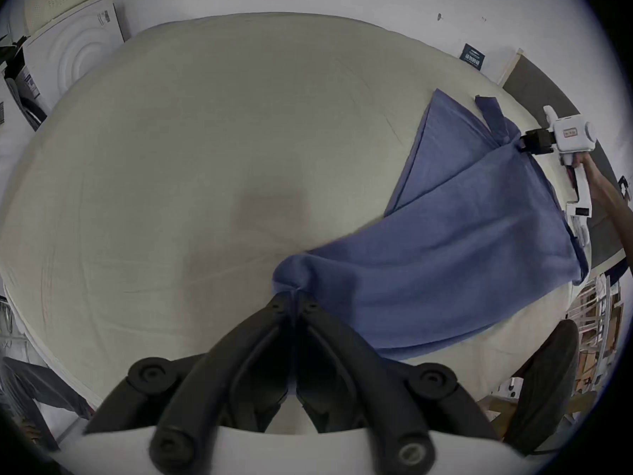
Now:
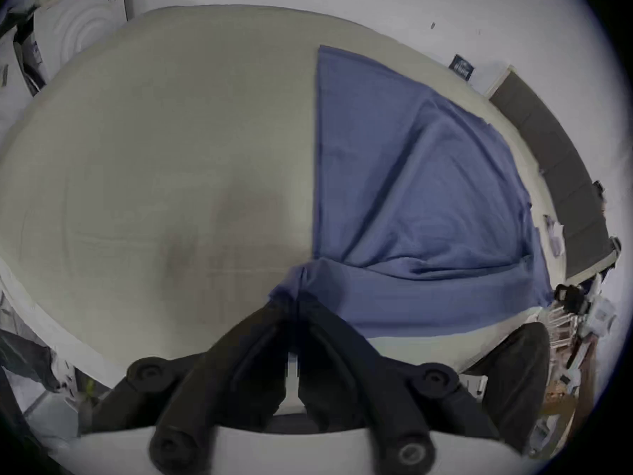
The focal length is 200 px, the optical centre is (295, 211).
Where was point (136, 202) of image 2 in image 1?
[174, 291]
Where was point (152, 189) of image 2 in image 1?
[190, 274]
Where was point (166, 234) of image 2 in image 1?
[223, 331]
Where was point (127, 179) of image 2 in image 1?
[155, 260]
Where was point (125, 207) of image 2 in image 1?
[162, 297]
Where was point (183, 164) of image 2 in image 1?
[224, 239]
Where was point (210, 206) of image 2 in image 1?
[270, 294]
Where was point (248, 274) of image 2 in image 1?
hidden
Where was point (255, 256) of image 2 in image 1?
hidden
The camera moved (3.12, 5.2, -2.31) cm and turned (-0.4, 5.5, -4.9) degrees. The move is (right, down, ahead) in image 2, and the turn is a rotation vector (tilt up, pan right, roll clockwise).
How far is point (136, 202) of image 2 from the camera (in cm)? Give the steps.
Same point in image 1: (174, 291)
Lens distortion: too large to triangulate
Estimated depth ≈ 12.6 cm
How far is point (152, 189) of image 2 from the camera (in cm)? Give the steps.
Same point in image 1: (190, 274)
Lens distortion: too large to triangulate
Estimated depth ≈ 13.3 cm
